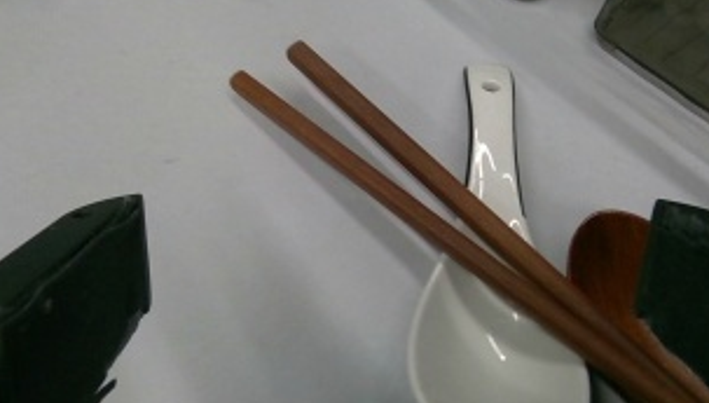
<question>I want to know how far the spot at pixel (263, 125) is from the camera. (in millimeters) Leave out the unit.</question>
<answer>181</answer>
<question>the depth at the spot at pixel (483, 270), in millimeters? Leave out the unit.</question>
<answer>141</answer>
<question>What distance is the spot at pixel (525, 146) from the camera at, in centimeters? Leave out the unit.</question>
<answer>17.4</answer>
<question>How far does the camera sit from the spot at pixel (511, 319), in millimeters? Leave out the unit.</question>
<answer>139</answer>
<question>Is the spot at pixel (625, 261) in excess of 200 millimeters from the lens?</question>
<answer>No.</answer>
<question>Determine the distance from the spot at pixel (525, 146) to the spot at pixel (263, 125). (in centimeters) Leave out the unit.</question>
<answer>9.1</answer>
